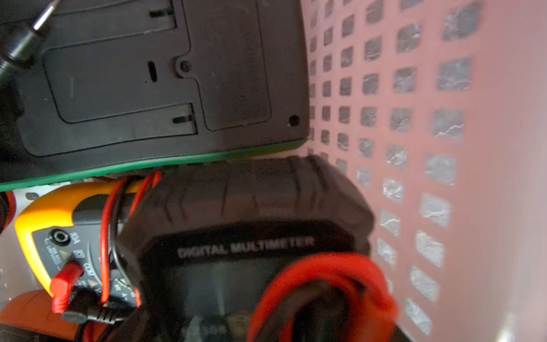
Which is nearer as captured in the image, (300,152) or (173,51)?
(173,51)

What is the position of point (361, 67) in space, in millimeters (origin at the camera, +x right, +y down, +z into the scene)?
(31, -34, 81)

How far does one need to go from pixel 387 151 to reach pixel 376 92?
19 millimetres

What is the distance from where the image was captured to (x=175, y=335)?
0.06 meters

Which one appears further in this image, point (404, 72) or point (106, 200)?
point (106, 200)

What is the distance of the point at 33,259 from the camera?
102mm

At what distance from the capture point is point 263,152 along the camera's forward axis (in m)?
0.11

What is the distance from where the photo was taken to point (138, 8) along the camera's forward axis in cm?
8.9

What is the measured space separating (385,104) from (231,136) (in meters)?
0.06

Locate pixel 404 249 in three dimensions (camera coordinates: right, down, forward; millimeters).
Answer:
(38, 21, 71)

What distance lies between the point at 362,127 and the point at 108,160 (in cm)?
11.1

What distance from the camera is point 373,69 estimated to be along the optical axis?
0.249ft

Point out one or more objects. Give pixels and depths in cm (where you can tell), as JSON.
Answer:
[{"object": "yellow multimeter", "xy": [43, 219], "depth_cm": 9.5}, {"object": "green-backed multimeter", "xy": [147, 69], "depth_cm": 9.5}, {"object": "red leads", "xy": [322, 272]}, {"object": "basket", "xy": [429, 105], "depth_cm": 6.0}, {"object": "black multimeter", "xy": [253, 223]}]

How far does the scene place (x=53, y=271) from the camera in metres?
0.10

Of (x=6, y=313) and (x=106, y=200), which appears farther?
(x=6, y=313)

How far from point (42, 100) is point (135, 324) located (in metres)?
0.10

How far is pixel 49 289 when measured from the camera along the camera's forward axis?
109 mm

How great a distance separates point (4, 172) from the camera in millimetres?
97
